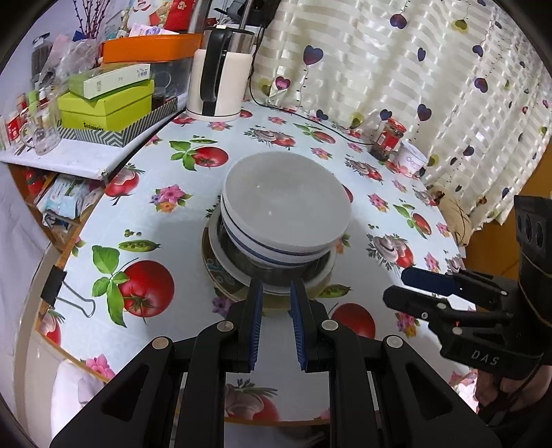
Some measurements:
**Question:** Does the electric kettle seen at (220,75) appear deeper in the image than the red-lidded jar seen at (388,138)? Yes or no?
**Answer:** no

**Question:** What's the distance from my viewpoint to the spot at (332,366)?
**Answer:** ~65 millimetres

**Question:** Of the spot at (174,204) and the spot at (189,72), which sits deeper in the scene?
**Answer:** the spot at (189,72)

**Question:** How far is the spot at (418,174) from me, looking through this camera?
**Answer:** ~652 millimetres

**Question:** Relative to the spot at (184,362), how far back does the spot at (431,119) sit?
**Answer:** ~447 millimetres

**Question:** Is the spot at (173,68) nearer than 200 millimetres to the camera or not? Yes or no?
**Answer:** no

